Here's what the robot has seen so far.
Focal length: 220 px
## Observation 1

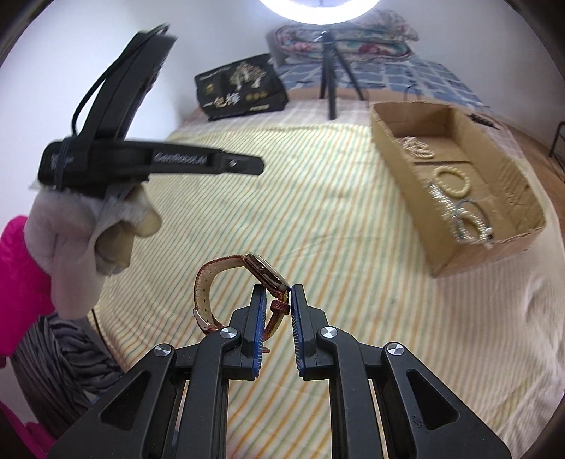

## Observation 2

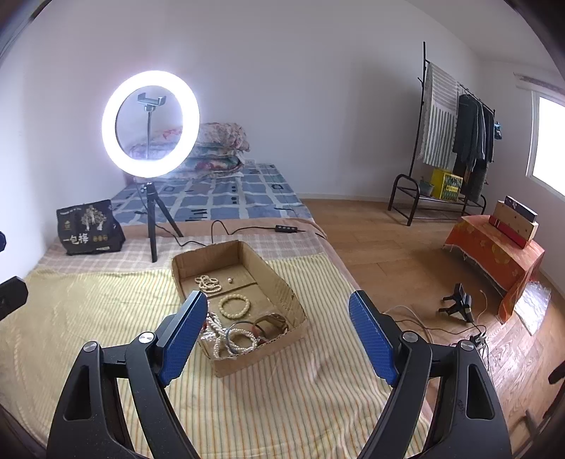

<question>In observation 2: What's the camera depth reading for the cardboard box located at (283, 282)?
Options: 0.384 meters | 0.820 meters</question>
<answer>0.384 meters</answer>
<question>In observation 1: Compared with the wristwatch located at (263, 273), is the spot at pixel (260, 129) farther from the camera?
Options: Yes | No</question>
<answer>Yes</answer>
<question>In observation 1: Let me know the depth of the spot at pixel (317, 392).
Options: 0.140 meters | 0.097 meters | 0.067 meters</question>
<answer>0.140 meters</answer>
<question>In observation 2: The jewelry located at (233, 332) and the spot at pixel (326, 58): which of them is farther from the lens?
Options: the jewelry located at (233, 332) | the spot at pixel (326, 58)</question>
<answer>the spot at pixel (326, 58)</answer>
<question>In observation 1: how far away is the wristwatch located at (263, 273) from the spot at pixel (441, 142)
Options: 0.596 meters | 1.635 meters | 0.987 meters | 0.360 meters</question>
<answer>0.360 meters</answer>
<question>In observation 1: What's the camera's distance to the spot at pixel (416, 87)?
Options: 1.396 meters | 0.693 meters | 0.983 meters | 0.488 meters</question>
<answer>0.488 meters</answer>
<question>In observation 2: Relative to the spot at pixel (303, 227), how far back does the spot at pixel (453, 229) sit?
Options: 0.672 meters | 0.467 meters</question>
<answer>0.467 meters</answer>
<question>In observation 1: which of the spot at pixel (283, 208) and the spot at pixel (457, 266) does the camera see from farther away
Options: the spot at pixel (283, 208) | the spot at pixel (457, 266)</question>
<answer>the spot at pixel (283, 208)</answer>
